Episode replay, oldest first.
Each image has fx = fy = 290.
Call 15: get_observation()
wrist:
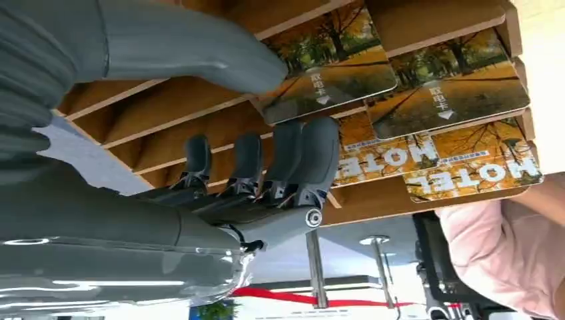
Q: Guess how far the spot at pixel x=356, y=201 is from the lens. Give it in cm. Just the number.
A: 22.5
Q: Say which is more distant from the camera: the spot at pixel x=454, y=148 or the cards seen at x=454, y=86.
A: spot at pixel x=454, y=148
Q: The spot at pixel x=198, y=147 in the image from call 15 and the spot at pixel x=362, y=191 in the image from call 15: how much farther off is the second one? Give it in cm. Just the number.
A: 6.1
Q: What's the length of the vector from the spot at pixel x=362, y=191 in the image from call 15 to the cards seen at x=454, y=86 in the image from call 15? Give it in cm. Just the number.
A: 10.2
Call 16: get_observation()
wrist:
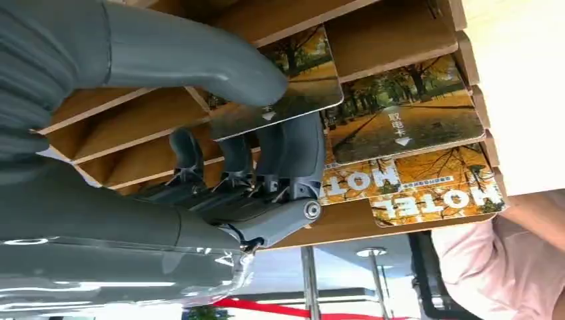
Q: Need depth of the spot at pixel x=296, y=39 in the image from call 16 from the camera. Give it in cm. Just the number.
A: 14.8
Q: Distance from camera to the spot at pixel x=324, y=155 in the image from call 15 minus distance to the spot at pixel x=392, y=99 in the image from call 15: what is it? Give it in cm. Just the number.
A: -3.0
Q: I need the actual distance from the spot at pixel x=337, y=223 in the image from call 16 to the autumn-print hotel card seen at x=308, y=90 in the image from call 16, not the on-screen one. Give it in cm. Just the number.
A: 12.0
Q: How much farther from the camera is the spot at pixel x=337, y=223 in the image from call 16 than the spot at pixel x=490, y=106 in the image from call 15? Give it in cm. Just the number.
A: 7.5
